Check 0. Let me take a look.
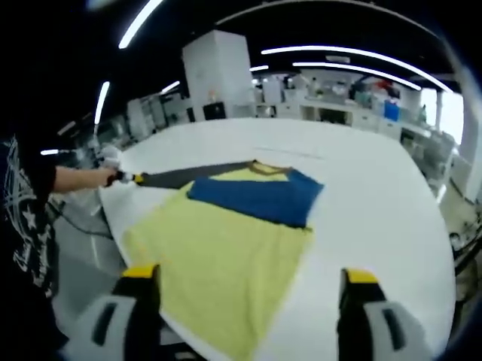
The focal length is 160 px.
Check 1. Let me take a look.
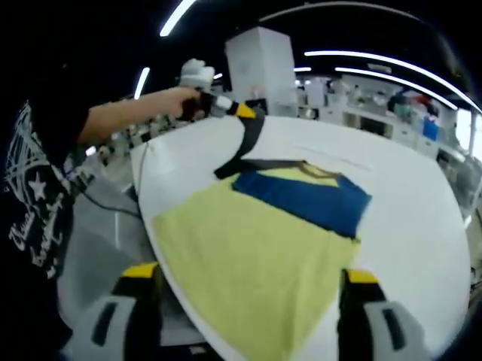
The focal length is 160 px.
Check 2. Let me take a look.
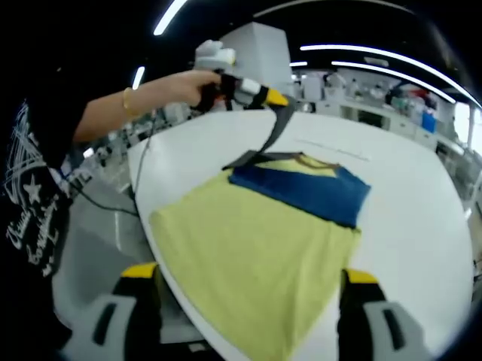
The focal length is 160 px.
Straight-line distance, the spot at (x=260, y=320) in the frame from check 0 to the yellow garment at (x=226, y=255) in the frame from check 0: 12 cm.
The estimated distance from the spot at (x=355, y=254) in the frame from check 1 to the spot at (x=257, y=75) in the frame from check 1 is 303 cm.
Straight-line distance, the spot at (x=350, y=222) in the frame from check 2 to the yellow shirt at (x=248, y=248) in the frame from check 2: 18 cm.
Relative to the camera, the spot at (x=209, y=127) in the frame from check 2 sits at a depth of 101 cm.
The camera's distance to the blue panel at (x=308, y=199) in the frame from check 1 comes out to 32 cm.
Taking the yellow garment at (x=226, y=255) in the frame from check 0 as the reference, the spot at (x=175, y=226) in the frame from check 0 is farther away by 7 cm.
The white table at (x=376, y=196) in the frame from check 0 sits 30 cm from the camera.
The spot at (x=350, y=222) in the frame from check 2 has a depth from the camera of 23 cm.
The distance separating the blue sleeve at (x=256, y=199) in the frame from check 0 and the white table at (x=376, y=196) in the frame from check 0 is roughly 31 cm.
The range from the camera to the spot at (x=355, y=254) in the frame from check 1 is 20 cm.
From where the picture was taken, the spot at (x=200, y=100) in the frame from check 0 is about 261 cm away.
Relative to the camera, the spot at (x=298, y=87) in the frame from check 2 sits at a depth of 217 cm.
